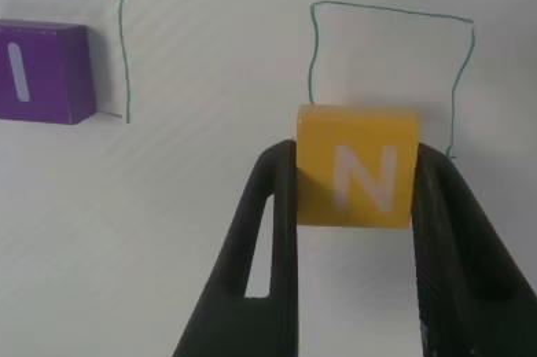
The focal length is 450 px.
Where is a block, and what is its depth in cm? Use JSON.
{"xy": [355, 140], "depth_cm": 11.6}
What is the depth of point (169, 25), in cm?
14.1
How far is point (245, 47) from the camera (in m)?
0.14
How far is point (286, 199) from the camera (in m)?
0.10
